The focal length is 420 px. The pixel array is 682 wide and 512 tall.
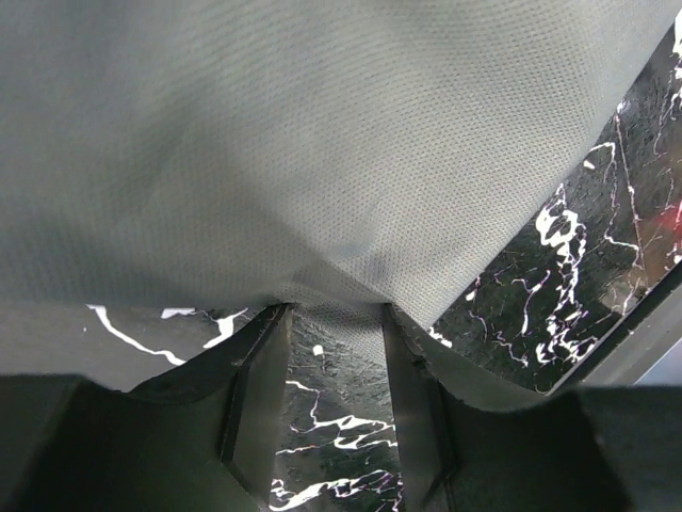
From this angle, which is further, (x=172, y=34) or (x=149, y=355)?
(x=149, y=355)

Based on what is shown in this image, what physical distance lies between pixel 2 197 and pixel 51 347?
5.3 centimetres

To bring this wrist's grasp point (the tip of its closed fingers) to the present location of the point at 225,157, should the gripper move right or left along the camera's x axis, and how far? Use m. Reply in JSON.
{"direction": "left", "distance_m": 0.031}

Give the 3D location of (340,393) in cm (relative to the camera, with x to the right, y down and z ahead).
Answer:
(-0.1, 6.9, 21.5)

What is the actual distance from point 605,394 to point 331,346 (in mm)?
164

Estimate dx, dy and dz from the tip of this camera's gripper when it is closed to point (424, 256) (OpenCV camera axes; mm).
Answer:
(33, -21, 8)

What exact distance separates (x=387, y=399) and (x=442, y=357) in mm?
158

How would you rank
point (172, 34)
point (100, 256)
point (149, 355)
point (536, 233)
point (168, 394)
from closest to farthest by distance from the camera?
point (168, 394)
point (172, 34)
point (100, 256)
point (149, 355)
point (536, 233)

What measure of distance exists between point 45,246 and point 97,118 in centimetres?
3.8

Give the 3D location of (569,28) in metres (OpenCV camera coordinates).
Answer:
(0.065, -0.066, 0.117)

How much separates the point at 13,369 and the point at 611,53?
0.692 ft

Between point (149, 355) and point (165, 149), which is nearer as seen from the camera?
point (165, 149)

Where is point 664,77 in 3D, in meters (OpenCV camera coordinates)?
(0.161, -0.091, 0.206)

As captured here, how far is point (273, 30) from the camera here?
10.3 centimetres

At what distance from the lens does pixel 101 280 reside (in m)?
0.12

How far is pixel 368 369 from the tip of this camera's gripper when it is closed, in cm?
7.8

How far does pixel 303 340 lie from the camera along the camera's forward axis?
18.2 cm

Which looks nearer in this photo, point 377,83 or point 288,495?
point 377,83

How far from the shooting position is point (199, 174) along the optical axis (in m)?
0.12

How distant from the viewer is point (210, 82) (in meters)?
0.10

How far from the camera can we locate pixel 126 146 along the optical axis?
0.11 m

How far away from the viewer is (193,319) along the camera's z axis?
0.15 meters

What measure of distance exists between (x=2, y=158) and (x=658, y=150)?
0.994ft

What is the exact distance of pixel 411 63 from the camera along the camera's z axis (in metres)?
0.12

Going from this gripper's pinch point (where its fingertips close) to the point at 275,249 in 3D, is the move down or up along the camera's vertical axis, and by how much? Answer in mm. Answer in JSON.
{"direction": "up", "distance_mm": 23}

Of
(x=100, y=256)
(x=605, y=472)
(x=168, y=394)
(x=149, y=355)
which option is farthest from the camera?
(x=149, y=355)

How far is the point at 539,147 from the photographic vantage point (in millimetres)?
139
